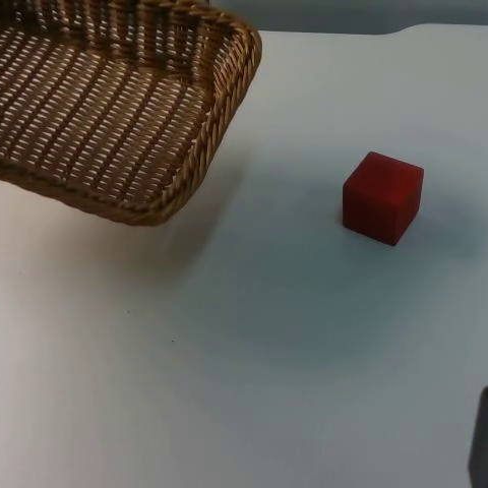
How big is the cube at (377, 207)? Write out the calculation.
Physical size ≈ 6.6 cm
Endpoints: (368, 236), (393, 159)
Size in the image = √((393 - 368)² + (236 - 159)²) = 81 px
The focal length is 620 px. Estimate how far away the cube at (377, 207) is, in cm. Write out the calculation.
Distance from the camera = focal length · physical size / size in the image = 620 · 6.6 / 81 = 50.5 cm
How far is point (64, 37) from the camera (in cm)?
51.6
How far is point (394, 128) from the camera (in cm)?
61.8
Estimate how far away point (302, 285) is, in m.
0.493
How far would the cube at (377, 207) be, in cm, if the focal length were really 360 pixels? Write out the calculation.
Distance from the camera = focal length · physical size / size in the image = 360 · 6.6 / 81 = 29.3 cm
